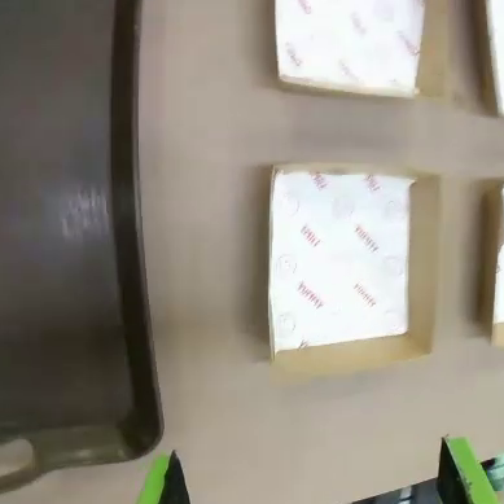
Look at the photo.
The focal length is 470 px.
width (the box at x=355, y=255) - 0.13 m
range the dark tray at x=23, y=343 to the box at x=355, y=255 - 0.25 m
closer one (the dark tray at x=23, y=343, the box at x=355, y=255) - The dark tray
